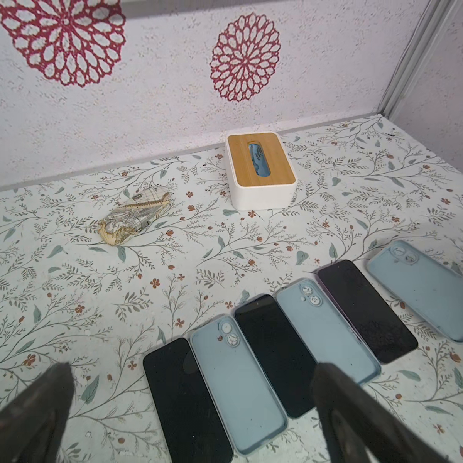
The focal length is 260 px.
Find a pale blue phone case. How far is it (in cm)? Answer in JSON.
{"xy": [435, 291], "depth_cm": 39.0}
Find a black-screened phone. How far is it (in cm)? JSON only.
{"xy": [285, 359], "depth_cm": 35.9}
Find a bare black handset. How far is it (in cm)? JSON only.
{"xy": [360, 303], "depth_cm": 40.4}
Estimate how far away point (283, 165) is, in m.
0.530
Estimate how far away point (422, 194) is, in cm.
54.8
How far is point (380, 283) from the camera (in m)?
0.431
